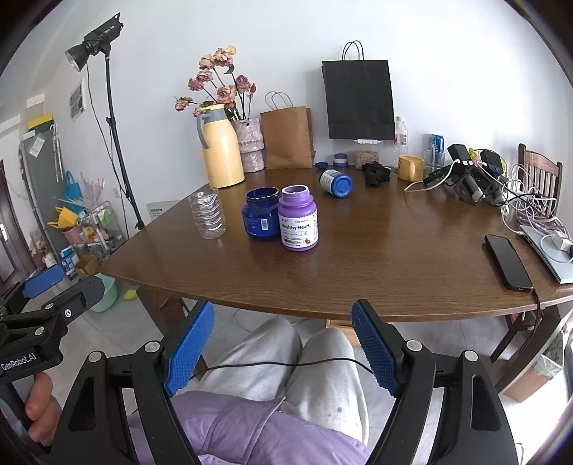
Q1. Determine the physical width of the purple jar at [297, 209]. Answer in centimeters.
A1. Around 6.0 cm, I'd say.

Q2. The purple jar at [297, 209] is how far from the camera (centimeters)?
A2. Somewhere near 33.2 cm.

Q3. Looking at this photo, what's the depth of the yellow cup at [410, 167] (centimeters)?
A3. Maybe 59.0 cm.

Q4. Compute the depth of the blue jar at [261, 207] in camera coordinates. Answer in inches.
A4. It's 14.9 in away.

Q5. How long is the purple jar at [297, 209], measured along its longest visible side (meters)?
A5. close to 0.109 m

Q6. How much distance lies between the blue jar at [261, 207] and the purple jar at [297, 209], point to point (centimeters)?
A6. Somewhere around 7.6 cm.

